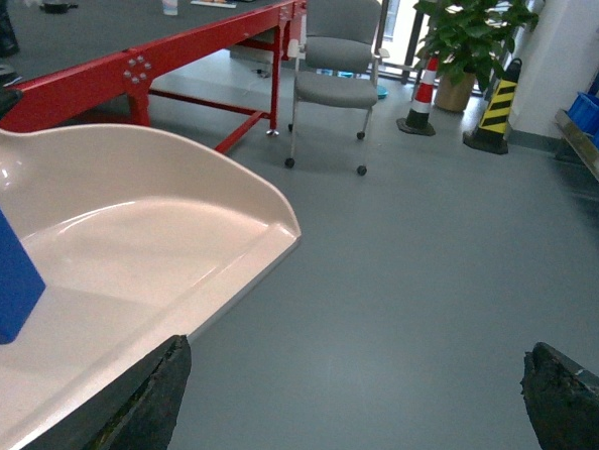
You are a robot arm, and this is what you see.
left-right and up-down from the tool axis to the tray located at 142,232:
14 cm to the left / 6 cm down
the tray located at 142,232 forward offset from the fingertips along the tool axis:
18 cm
